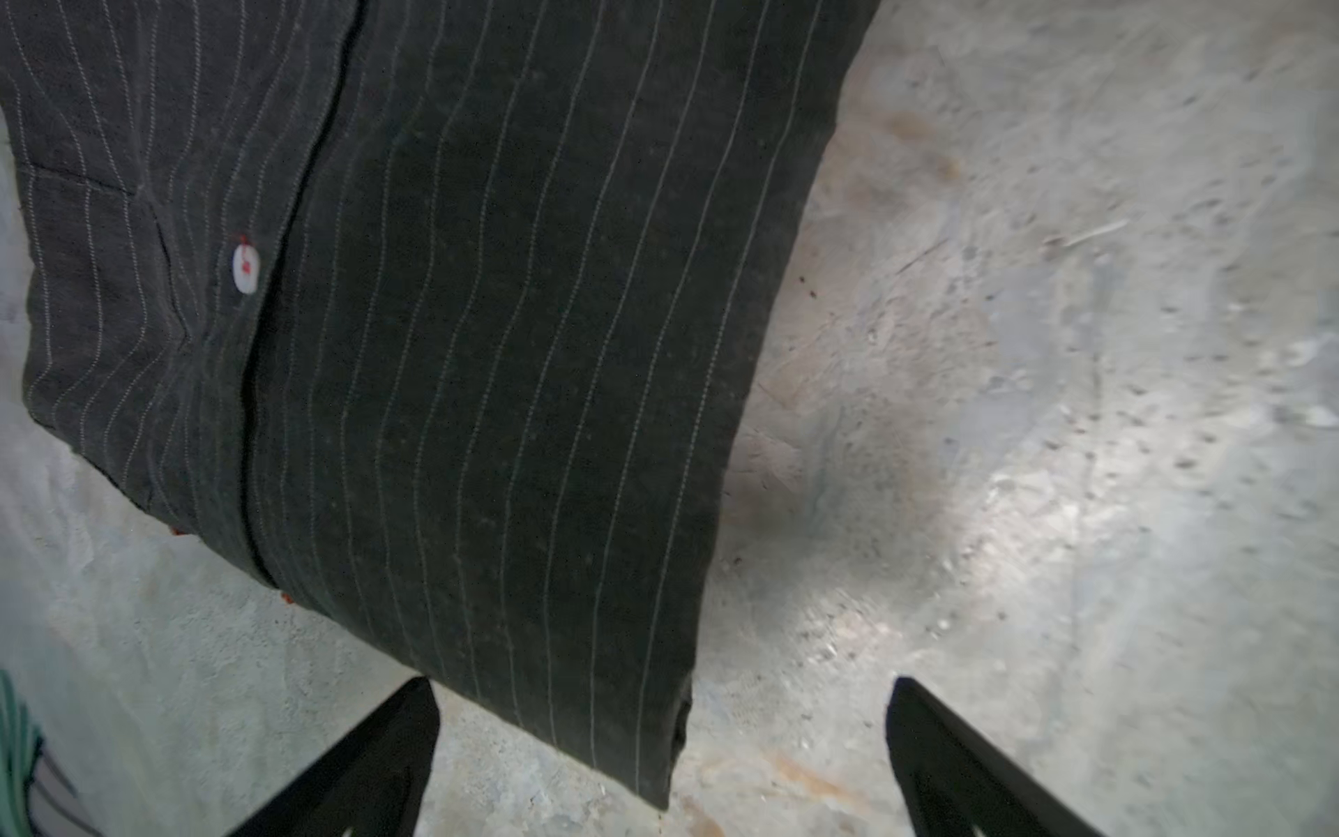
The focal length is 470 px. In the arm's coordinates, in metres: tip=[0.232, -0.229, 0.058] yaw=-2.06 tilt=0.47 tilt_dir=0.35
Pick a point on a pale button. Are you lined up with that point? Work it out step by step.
Pale button: pixel (244, 257)
Where the gripper would land: (718, 577)
Offset right in the image ≈ -0.140 m
Offset up in the image ≈ 0.091 m
Image right, in the arm's axes = (cos(yaw), sin(yaw)) = (cos(-2.06), sin(-2.06)) = (-0.470, -0.883)
Image up, in the arm's axes = (-sin(yaw), cos(yaw)) = (0.883, -0.470)
Move = offset right * image right + offset up * image up = -0.140 * (-0.470, -0.883) + 0.091 * (0.883, -0.470) = (0.146, 0.081) m
Target = tip + move = (0.232, -0.229) + (0.146, 0.081) = (0.378, -0.148) m
Distance to move = sqrt(0.146^2 + 0.081^2) = 0.167 m
Lined up (within 0.02 m)? 0.167 >= 0.02, so no
